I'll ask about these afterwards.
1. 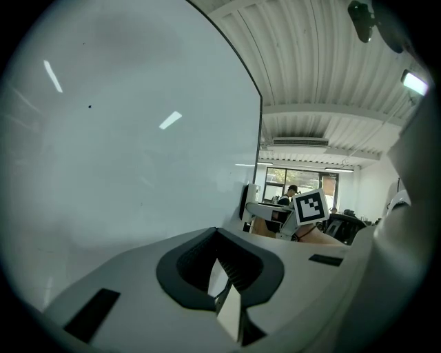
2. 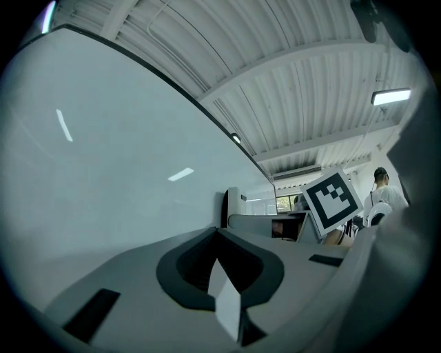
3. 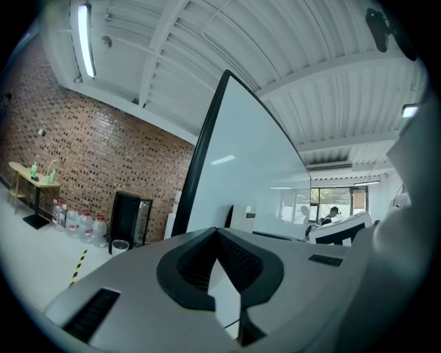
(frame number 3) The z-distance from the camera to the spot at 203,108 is 1.906m.
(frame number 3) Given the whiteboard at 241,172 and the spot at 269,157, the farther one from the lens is the spot at 269,157.
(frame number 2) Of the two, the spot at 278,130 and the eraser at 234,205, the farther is the spot at 278,130.
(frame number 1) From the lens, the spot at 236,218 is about 0.295m away.
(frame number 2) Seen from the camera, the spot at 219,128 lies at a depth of 0.310m.
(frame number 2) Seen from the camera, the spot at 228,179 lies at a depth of 0.284m.
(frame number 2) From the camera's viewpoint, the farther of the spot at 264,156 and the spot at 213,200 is the spot at 264,156.
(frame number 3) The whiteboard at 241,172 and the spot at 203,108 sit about 2.127m from each other.
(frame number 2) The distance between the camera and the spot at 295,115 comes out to 1.356m.
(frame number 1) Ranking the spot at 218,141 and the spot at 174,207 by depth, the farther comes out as the spot at 218,141.
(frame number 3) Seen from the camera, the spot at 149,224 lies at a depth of 1.725m.
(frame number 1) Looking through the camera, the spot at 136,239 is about 0.100m away.
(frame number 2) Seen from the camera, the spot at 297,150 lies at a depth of 1.882m.
